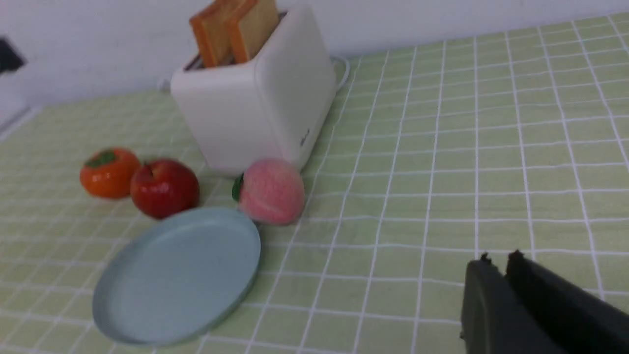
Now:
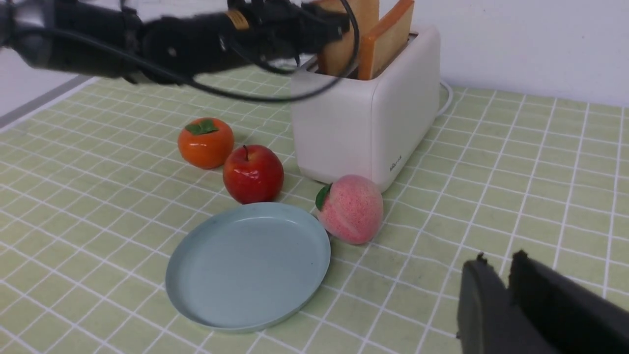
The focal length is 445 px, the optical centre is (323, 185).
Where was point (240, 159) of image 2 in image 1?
[144, 177]
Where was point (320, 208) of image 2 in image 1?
[238, 200]
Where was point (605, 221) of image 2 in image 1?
[514, 134]
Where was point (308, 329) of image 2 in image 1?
[253, 319]
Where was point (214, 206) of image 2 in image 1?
[133, 231]
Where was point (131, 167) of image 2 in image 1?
[40, 220]
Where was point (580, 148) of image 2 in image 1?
[476, 78]
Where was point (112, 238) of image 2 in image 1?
[31, 295]
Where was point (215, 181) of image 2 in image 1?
[130, 207]
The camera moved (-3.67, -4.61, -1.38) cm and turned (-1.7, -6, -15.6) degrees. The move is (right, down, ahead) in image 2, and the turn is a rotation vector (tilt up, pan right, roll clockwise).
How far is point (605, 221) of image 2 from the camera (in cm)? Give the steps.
Same point in image 1: (514, 134)
Lens distortion: small
Without the rotation = (514, 134) rotated by (1.7, 6, 15.6) degrees = (581, 180)
Disparity in y = 180 - 221 = -41 px
Pixels from centre = 180 - 185 = -5 px
Depth = (focal length * move down - pixels from centre * move ahead) / disparity = (445 * (-4.61) - (-5) * (-1.38)) / (-41) = (-2051.45 - 6.9) / (-41) = -2058.35 / (-41) = 50.2 cm
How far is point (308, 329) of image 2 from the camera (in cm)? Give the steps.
Same point in image 1: (253, 319)
Lens distortion: small
Without the rotation = (253, 319) rotated by (1.7, 6, 15.6) degrees = (269, 286)
Disparity in y = 286 - 329 = -43 px
Pixels from centre = 286 - 185 = 101 px
Depth = (focal length * move down - pixels from centre * move ahead) / disparity = (445 * (-4.61) - 101 * (-1.38)) / (-43) = (-2051.45 - (-139.38)) / (-43) = -1912.07 / (-43) = 44.5 cm
